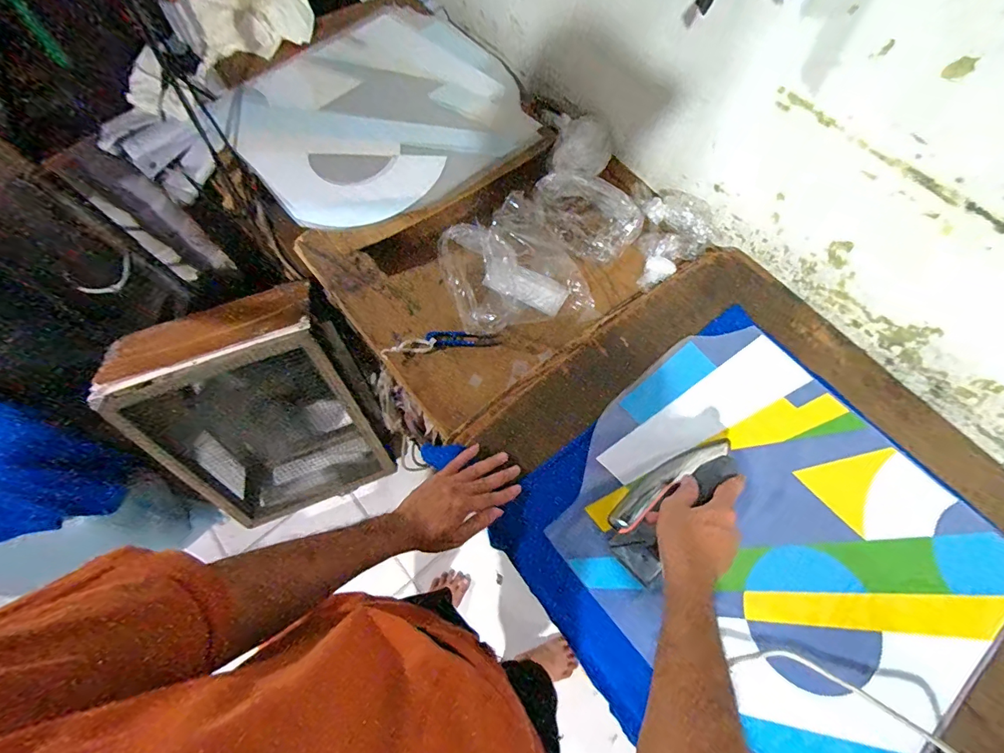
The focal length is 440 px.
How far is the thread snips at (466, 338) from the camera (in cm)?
72.5
